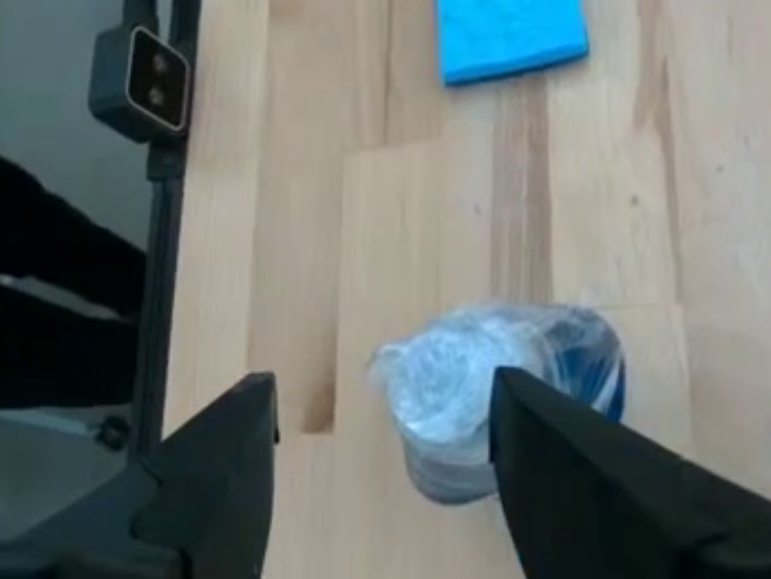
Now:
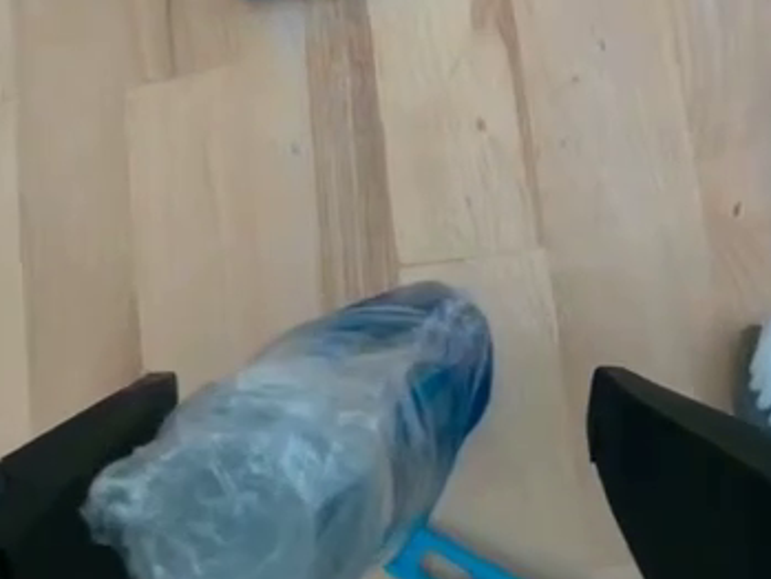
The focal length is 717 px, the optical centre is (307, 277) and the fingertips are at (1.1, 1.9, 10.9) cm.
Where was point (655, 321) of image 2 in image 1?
out of view
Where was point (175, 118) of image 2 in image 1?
[382, 178]
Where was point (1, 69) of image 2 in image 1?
[251, 132]
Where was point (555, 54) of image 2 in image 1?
[704, 147]
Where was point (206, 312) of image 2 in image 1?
[391, 335]
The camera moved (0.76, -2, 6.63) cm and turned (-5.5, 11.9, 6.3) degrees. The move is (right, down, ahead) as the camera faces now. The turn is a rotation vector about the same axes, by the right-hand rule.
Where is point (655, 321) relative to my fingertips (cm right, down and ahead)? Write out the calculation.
In image 1: out of view, so can't triangulate
Estimated depth ≈ 21.7 cm
Right of the camera = (x - centre x) * depth / focal length = (655 - 307) * 21.7 / 717 = 10.5 cm
Down from the camera = (y - centre y) * depth / focal length = (321 - 277) * 21.7 / 717 = 1.3 cm
Offset = (right, down, depth) - fingertips = (10.5, 1.3, 21.7) - (1.1, 1.9, 10.9) = (9.4, -0.6, 10.8) cm
If I closed now, would that point be between the fingertips? no
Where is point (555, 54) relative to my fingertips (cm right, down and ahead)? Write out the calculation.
In image 1: (704, 147)
Lens distortion: small, but there's too little parallax to triangulate reliably
Estimated depth ≈ 23.1 cm
Right of the camera = (x - centre x) * depth / focal length = (555 - 307) * 23.1 / 717 = 8.0 cm
Down from the camera = (y - centre y) * depth / focal length = (54 - 277) * 23.1 / 717 = -7.2 cm
Offset = (right, down, depth) - fingertips = (8.0, -7.2, 23.1) - (1.1, 1.9, 10.9) = (6.9, -9.1, 12.2) cm
If I closed now, would that point be between the fingertips? no
